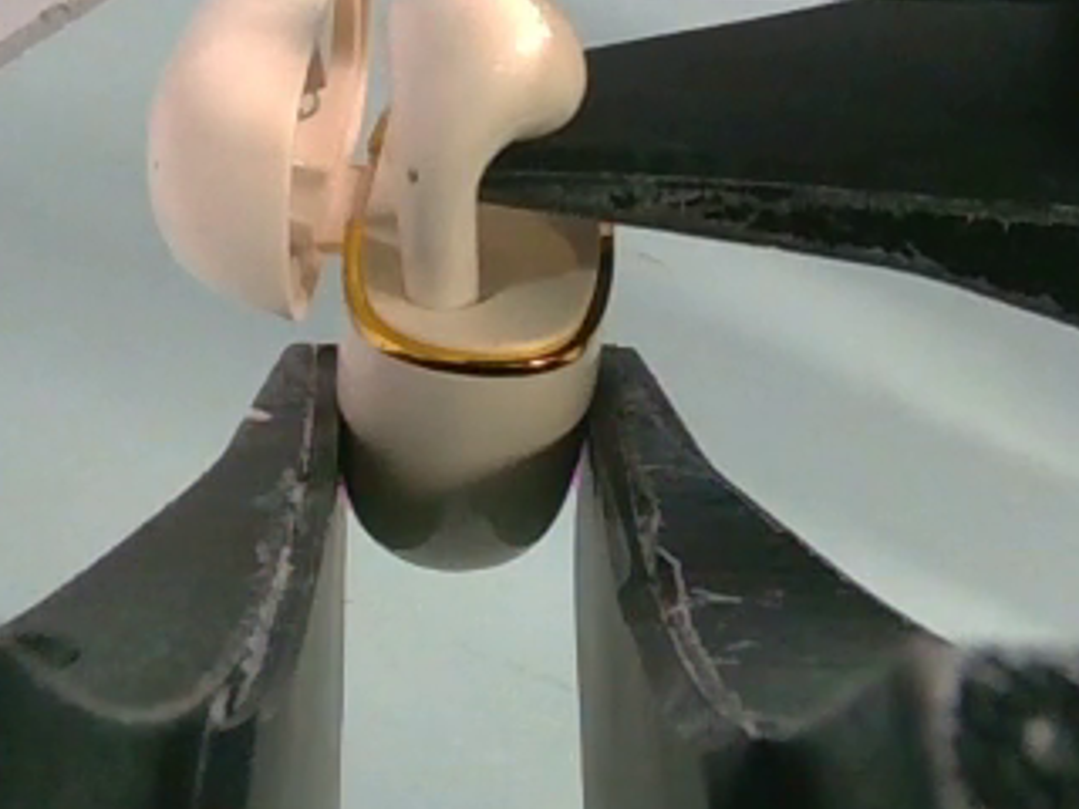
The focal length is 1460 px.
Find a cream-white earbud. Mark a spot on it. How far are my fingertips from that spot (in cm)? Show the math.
Where the fingertips would meet: at (483, 387), depth ≈ 14.9 cm
Cream-white earbud: at (473, 281), depth ≈ 11.7 cm
Ahead = object depth - fingertip depth = 11.7 - 14.9 = -3.2 cm
Right of the fingertips ≈ 0.0 cm
Down from the fingertips ≈ -1.3 cm
Total distance = sqrt(ahead^2 + right^2 + down^2) = sqrt((-3.2)^2 + 0.0^2 + (-1.3)^2) = 3.5 cm
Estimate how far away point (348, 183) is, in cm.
11.6
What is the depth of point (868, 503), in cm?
53.1
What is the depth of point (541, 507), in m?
0.10
